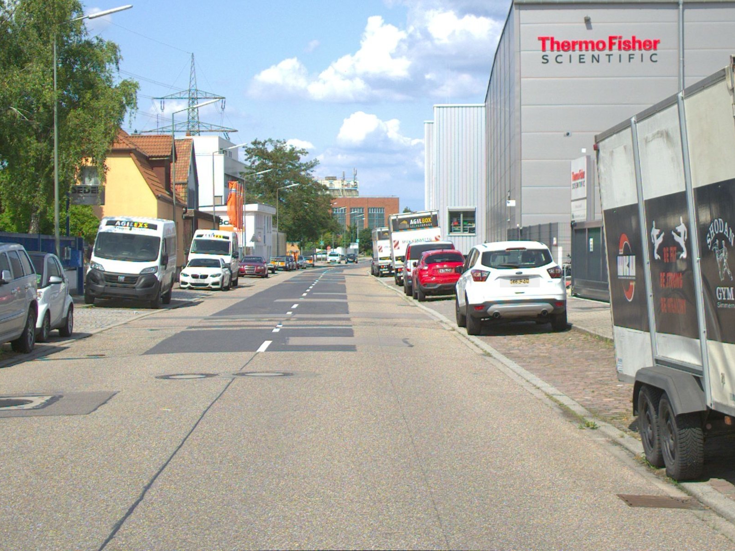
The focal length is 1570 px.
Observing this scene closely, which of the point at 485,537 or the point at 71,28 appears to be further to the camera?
the point at 71,28

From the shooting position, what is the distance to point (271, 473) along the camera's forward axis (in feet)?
36.2

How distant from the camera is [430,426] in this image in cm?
1410

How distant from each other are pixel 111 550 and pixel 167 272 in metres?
35.2

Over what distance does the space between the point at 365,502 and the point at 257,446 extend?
8.91 ft

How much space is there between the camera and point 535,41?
58650 millimetres

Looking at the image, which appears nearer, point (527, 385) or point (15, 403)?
point (15, 403)

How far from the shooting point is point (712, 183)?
10158mm

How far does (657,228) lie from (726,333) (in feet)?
5.63

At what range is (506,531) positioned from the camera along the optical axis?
9.01 m

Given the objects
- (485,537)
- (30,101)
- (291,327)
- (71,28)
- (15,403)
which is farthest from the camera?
(71,28)

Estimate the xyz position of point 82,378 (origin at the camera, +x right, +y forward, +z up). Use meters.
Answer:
(-3.58, 19.78, -1.28)

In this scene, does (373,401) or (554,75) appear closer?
(373,401)

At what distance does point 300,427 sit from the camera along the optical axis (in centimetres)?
1377

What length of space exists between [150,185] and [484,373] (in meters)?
54.8

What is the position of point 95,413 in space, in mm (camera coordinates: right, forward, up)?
(-2629, 15208, -1332)

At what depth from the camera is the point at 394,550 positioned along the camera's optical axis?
8348mm

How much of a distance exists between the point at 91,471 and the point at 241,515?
2.29 meters

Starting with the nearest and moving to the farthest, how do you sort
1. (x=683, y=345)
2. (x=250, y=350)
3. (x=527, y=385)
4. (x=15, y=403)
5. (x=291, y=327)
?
(x=683, y=345)
(x=15, y=403)
(x=527, y=385)
(x=250, y=350)
(x=291, y=327)

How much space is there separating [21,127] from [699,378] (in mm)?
31927

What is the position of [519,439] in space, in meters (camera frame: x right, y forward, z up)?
(1.30, 13.47, -1.39)

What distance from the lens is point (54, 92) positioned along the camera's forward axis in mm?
41353

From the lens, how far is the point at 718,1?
5808 centimetres
